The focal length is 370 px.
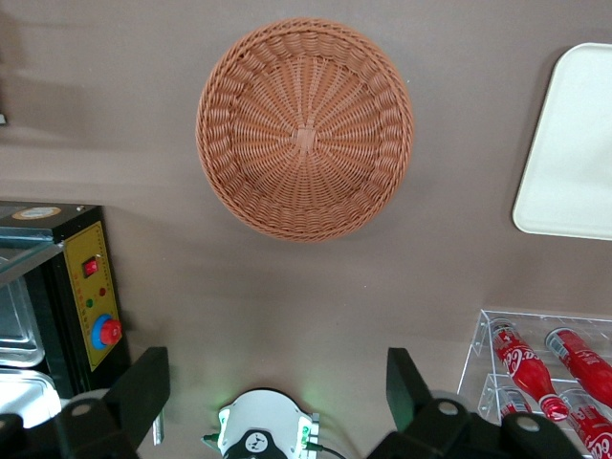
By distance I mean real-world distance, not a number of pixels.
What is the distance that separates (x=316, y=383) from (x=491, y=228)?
1.409 ft

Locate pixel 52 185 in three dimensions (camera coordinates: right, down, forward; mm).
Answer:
(-421, -81, 605)

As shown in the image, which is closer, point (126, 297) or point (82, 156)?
point (82, 156)

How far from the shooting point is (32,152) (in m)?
0.588

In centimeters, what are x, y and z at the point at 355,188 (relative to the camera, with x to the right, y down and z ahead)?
(7.0, -6.9, 56.2)

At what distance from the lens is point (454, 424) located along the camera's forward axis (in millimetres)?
97

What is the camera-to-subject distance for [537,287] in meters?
0.618

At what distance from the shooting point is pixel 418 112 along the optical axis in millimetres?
531

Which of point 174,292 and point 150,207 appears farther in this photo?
point 174,292

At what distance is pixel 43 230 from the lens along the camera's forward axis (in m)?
0.498

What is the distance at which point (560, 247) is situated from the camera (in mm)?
590

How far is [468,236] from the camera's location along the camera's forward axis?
1.945 ft

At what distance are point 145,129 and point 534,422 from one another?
59.7 centimetres

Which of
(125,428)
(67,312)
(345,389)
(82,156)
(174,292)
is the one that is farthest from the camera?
(345,389)

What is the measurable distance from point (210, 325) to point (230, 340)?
0.048 metres

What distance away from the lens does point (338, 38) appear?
0.460 m

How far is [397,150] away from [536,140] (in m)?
0.210
